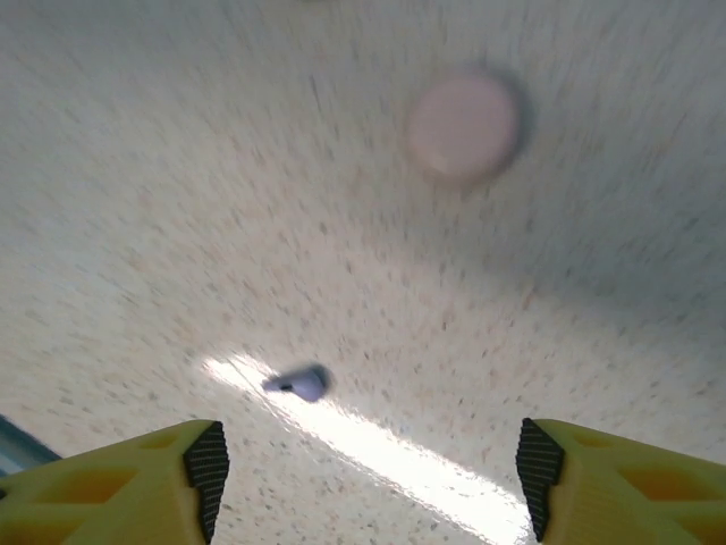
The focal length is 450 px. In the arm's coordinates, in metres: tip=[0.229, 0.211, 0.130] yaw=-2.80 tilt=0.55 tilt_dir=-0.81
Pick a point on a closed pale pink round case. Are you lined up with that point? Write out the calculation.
Closed pale pink round case: at (464, 125)
Spot straight below the gripper: (432, 360)
Gap right in the picture ≈ 0.018 m
Gap up in the picture ≈ 0.103 m
Picture right, in the arm's axes = (cos(yaw), sin(yaw)) = (cos(-2.80), sin(-2.80)) = (-0.942, -0.335)
Picture up, in the arm's axes = (-sin(yaw), cos(yaw)) = (0.335, -0.942)
Move = gap right · picture right + gap up · picture up = 0.018 · (-0.942, -0.335) + 0.103 · (0.335, -0.942) = (0.018, -0.103) m
Goal = tip + move = (0.229, 0.211) + (0.018, -0.103) = (0.247, 0.108) m
Length of the move = √(0.018² + (-0.103)²) = 0.105 m
Lined up (within 0.02 m)? 0.105 ≥ 0.02, so no
